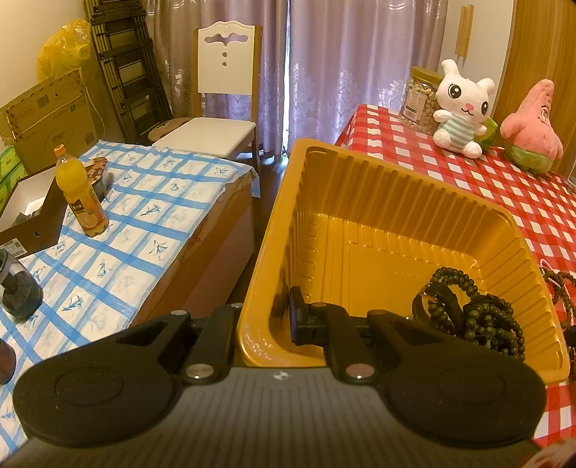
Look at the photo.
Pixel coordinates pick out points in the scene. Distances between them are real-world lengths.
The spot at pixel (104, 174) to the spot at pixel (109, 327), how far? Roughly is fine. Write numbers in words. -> Fifty-four centimetres.
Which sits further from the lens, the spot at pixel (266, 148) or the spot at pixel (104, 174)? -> The spot at pixel (266, 148).
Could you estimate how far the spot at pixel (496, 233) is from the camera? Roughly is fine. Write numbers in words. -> Twenty-five centimetres.
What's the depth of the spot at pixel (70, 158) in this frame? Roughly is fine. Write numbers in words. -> Fifty-one centimetres.
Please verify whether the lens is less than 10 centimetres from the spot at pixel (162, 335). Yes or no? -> Yes.
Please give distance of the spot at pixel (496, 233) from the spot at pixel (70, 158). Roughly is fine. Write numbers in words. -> Eighty-five centimetres.
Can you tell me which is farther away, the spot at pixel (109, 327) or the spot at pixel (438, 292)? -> The spot at pixel (109, 327).
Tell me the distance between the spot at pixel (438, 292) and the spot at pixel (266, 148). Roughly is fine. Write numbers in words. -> One hundred sixty-seven centimetres.
